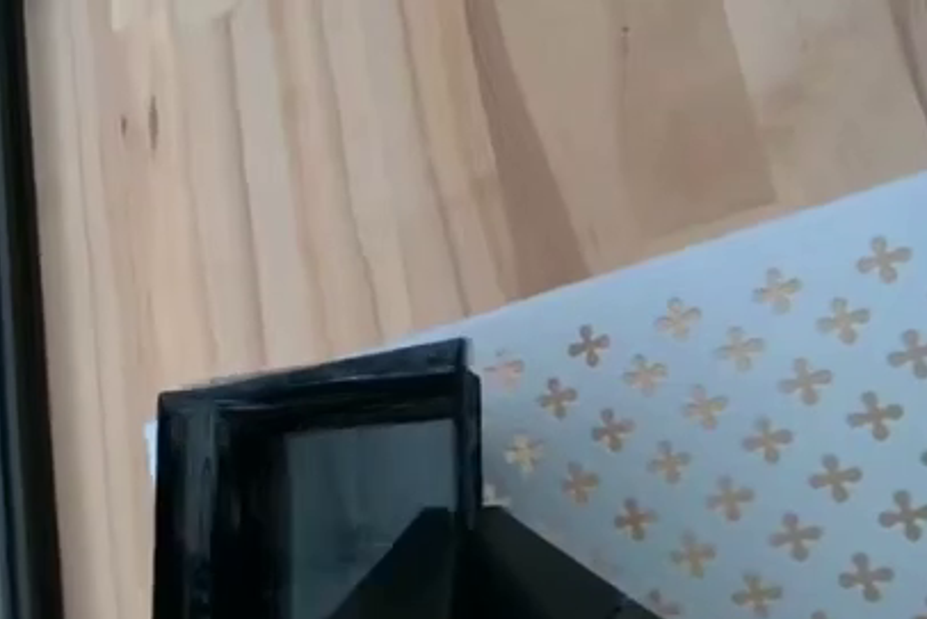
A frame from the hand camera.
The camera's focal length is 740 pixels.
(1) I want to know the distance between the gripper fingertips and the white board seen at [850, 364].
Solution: 69 mm
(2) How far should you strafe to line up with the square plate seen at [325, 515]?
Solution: 23 mm to the left
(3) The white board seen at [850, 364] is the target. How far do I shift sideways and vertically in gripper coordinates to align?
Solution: 62 mm to the right, 23 mm up
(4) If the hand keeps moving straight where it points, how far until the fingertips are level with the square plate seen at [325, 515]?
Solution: 20 mm
